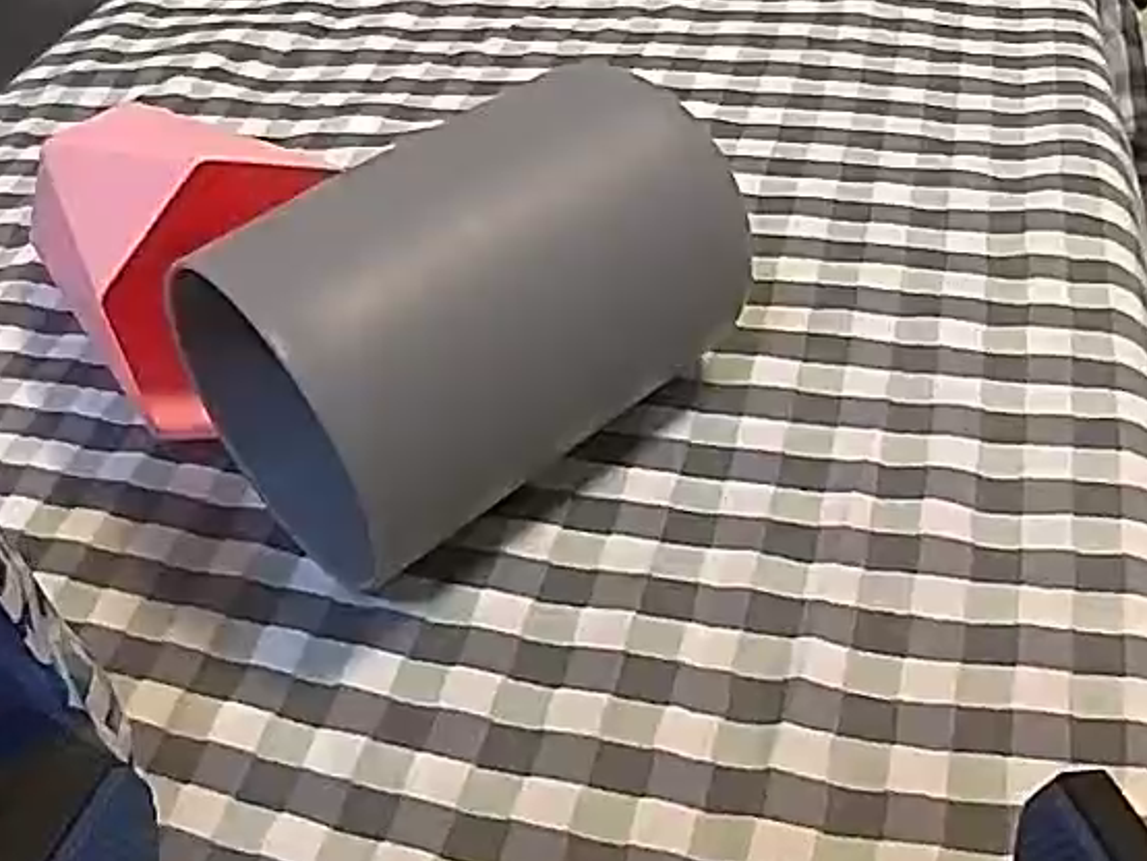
> how wide the plain grey cylindrical cup located at (460,305) is?
6.4 centimetres
> Before I go further, how long is the plain grey cylindrical cup located at (460,305)?
11.7 centimetres
> What distance separates the plain grey cylindrical cup located at (460,305) from the camera?
21.7 centimetres
